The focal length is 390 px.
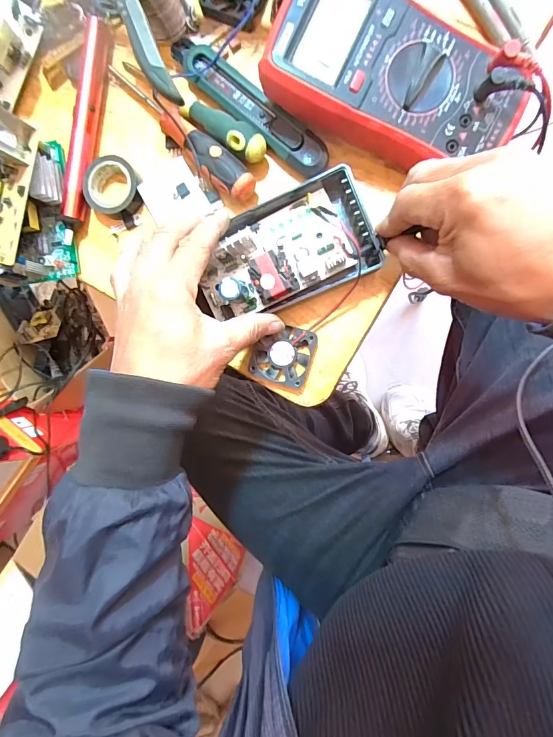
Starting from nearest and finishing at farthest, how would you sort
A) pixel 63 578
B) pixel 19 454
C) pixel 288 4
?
pixel 63 578 → pixel 288 4 → pixel 19 454

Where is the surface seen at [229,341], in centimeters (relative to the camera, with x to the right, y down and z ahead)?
(-3.3, -1.9, 27.3)

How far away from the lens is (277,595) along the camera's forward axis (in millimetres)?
423

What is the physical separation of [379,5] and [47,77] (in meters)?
0.290

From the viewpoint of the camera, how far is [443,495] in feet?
1.316

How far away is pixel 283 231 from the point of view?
12.48 inches

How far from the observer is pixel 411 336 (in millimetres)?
844

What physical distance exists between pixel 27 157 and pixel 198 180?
14.1cm

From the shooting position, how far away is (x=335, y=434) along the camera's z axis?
0.653m

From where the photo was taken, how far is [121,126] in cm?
35.0

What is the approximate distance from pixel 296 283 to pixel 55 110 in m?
0.280

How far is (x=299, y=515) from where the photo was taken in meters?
0.433

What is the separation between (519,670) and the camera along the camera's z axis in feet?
0.655

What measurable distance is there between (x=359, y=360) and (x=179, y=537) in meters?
0.645

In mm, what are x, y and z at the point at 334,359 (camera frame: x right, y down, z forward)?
(50, -8, 335)

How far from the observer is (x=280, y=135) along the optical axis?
311 mm

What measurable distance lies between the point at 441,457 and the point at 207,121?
0.398 metres

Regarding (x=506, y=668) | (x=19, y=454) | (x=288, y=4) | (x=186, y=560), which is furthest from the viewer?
(x=19, y=454)

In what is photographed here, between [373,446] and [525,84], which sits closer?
[525,84]

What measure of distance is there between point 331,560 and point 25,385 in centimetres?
66.7

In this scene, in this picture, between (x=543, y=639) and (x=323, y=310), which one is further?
(x=323, y=310)

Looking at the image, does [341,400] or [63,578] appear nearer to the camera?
[63,578]

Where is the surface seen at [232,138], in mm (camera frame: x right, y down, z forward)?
(-35, -182, 307)
